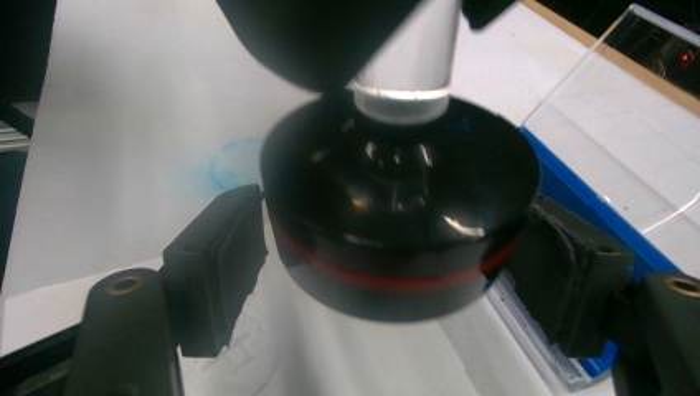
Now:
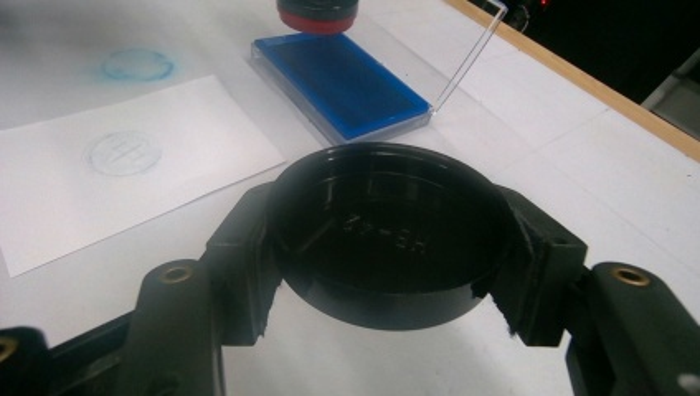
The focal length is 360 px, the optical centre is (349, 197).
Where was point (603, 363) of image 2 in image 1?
on the gripper
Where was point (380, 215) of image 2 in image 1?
out of view
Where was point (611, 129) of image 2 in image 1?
out of view
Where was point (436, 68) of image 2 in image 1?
[664, 196]
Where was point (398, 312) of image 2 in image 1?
on the gripper
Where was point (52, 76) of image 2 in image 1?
[146, 180]
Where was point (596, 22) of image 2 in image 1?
out of view
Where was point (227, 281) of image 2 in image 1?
on the gripper
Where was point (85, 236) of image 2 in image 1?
out of view
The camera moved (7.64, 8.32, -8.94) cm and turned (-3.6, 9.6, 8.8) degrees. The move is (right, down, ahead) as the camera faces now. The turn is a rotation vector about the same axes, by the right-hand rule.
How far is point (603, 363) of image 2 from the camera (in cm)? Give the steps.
Same point in image 1: it moves with the camera, so can't triangulate
Estimated depth ≈ 6.1 cm
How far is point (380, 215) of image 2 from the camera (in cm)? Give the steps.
Same point in image 1: out of view, so can't triangulate
Estimated depth ≈ 11.6 cm
